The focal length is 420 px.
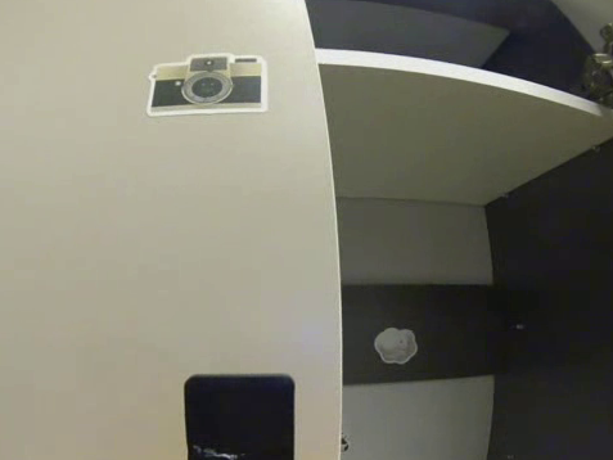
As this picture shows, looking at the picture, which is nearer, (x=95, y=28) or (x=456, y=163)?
(x=95, y=28)

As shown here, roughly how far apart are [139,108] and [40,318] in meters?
0.107

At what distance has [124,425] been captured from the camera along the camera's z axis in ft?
0.399

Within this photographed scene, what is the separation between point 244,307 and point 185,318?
0.071 feet

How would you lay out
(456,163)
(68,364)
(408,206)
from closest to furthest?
(68,364) < (456,163) < (408,206)

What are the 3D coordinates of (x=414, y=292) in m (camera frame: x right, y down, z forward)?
(0.128, 0.078, 0.470)

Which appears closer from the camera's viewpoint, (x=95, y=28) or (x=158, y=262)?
(x=158, y=262)

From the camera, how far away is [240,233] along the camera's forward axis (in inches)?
5.84

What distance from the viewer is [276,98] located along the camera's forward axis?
0.555ft

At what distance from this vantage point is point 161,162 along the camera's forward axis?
15.4cm

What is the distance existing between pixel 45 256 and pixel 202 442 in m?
0.103

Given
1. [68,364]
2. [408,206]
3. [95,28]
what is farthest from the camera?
[408,206]

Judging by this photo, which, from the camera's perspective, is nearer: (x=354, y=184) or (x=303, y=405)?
(x=303, y=405)

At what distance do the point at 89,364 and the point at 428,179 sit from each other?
0.383 meters

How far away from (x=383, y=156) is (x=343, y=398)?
0.299 m

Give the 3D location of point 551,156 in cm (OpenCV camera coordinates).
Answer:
(22.9, -9.3, 33.3)

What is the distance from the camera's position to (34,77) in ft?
0.541

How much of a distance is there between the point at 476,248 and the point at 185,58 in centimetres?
43.1

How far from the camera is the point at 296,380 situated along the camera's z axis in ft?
0.438

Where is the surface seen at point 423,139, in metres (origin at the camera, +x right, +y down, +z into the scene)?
(0.099, -0.090, 0.334)

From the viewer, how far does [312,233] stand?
0.151m

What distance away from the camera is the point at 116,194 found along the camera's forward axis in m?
0.148

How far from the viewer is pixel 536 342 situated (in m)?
0.373
